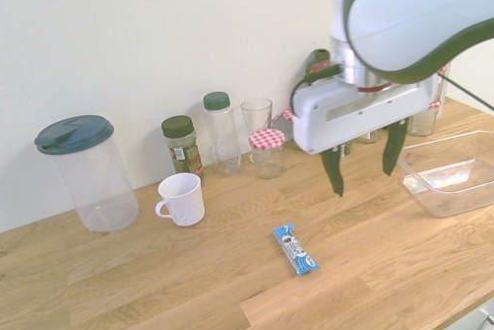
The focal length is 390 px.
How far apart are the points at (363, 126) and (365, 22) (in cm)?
20.7
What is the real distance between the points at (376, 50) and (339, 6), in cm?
13.0
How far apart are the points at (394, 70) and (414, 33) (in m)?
0.033
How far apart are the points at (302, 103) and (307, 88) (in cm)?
1.8
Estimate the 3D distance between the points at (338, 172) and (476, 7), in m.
0.296
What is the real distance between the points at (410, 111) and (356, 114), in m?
0.088
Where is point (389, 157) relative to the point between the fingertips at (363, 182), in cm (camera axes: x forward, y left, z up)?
-1.5, -3.5, 3.7
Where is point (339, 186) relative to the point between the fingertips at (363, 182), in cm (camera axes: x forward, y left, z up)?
-3.6, 4.1, -0.7
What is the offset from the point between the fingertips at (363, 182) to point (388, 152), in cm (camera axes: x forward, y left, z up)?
-1.7, -3.3, 4.4
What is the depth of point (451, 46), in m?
0.272
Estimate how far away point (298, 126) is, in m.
0.461
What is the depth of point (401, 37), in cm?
27.9
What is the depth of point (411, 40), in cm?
27.8
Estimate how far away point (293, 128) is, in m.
0.476
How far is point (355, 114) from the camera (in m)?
0.472
